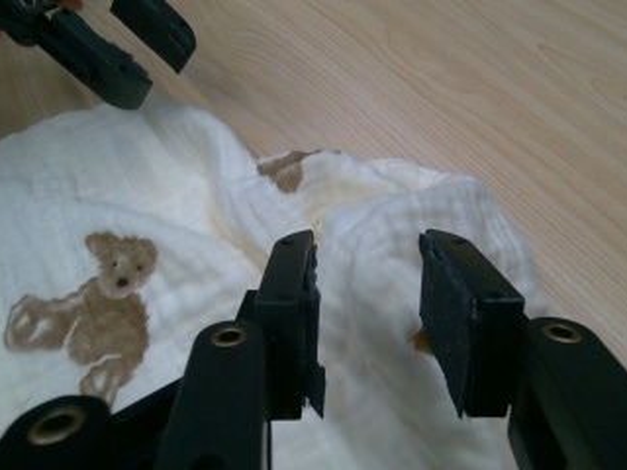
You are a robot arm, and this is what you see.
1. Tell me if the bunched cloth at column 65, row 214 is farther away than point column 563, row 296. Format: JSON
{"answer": true}
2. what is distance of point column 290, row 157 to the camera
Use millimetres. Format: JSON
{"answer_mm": 216}
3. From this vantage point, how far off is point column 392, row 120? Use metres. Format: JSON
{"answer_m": 0.23}
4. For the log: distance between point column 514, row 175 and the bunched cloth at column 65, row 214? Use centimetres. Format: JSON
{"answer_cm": 22}
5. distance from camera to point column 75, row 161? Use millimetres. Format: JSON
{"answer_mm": 239}
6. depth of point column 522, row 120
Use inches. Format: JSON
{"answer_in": 9}
